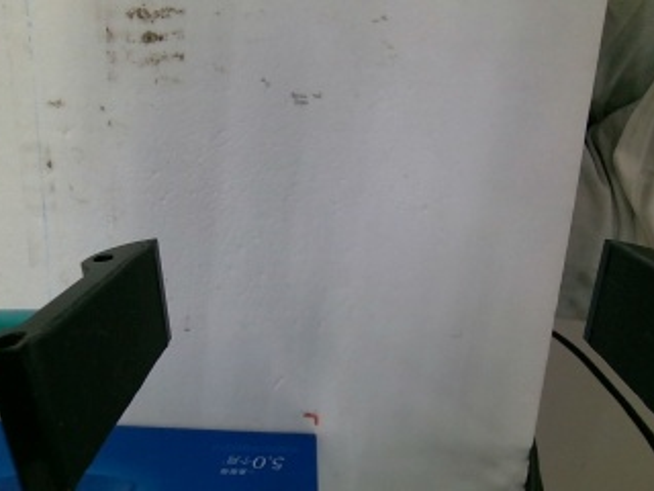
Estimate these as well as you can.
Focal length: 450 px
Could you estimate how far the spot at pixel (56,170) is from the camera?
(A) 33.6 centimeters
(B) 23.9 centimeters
(B)
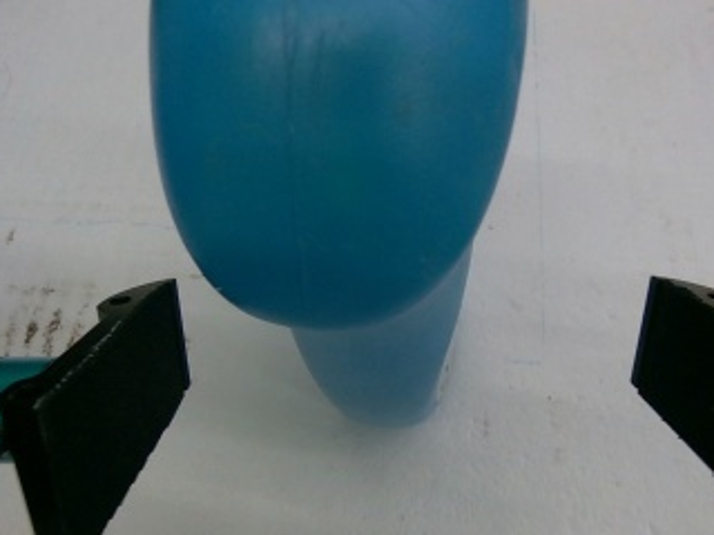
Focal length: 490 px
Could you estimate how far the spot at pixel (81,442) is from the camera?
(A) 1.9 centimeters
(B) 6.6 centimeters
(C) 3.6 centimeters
(B)
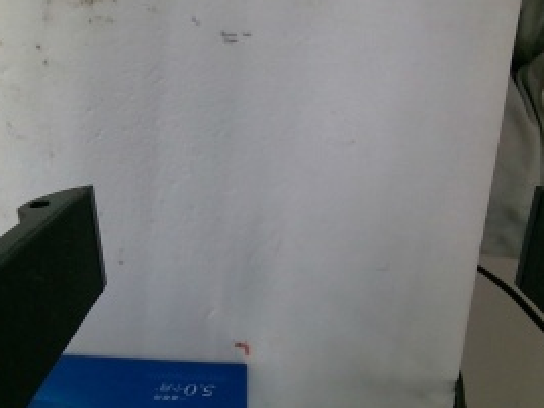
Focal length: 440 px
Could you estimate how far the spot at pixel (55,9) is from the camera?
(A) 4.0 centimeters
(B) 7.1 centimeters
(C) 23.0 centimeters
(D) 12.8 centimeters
(C)
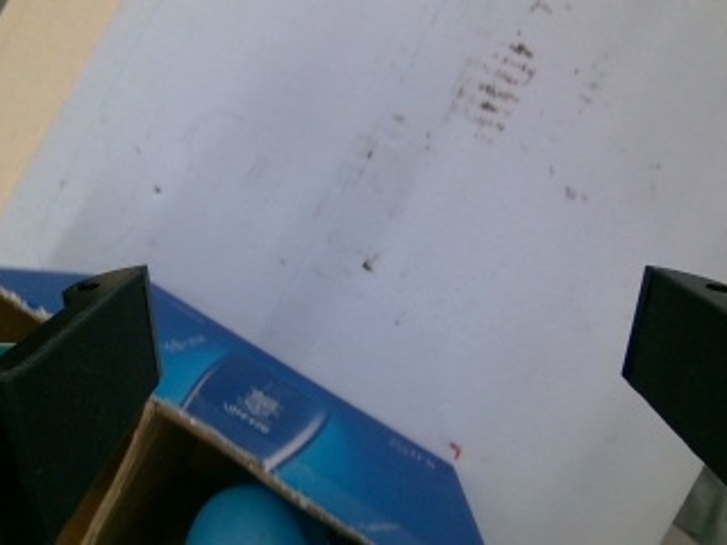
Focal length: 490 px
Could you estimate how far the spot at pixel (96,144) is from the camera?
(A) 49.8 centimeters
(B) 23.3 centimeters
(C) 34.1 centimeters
(C)
